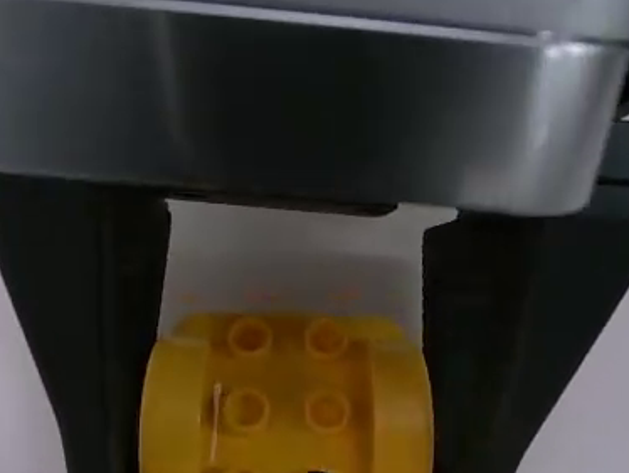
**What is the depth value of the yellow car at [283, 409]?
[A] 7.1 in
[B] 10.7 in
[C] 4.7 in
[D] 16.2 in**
C

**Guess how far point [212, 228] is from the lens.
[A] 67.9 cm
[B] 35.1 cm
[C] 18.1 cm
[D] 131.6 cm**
C

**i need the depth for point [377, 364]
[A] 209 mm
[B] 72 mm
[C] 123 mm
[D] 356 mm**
C

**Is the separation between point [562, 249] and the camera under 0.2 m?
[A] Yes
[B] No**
A

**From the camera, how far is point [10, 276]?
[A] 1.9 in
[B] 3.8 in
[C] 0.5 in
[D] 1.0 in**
B

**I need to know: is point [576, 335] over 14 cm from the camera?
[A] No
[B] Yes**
A

